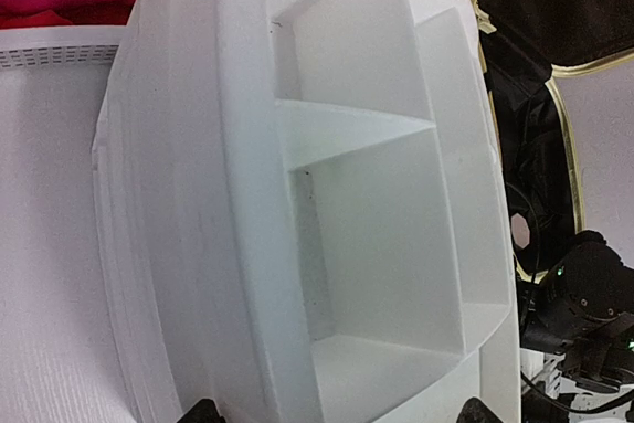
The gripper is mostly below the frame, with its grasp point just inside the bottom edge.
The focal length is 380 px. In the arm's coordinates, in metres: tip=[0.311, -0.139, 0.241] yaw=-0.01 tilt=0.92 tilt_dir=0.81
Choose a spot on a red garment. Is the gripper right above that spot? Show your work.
Red garment: at (96, 1)
Spot straight below the gripper: (149, 333)
Gap right in the image ≈ -0.086 m
Gap up in the image ≈ 0.205 m
Image right, in the arm's axes = (cos(yaw), sin(yaw)) = (cos(-0.01), sin(-0.01)) = (1.000, -0.010)
Image up, in the arm's axes = (-sin(yaw), cos(yaw)) = (0.010, 1.000)
Move = gap right × image right + gap up × image up = -0.086 × (1.000, -0.010) + 0.205 × (0.010, 1.000) = (-0.084, 0.206) m
Target = tip + move = (0.311, -0.139) + (-0.084, 0.206) = (0.227, 0.067) m
Length of the move = √((-0.084)² + 0.206²) = 0.222 m
Lined up (within 0.02 m)? 0.222 ≥ 0.02, so no
